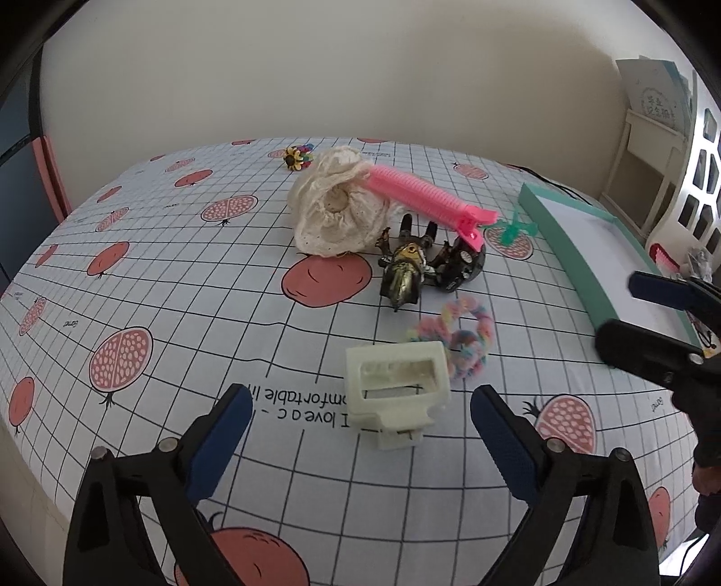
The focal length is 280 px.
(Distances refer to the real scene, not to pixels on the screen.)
Point (449, 534) and point (285, 330) are 158 mm apart.
From where the picture was taken, point (401, 257) is about 185 mm away.
Comparing point (285, 330) with point (574, 238), the object at greater depth is point (574, 238).
In this image, the depth of point (373, 124) is roughly 531 mm.
From the lens, point (239, 325) is about 179 mm away.
Of point (394, 337) and point (449, 534), the one with the larger depth is point (394, 337).
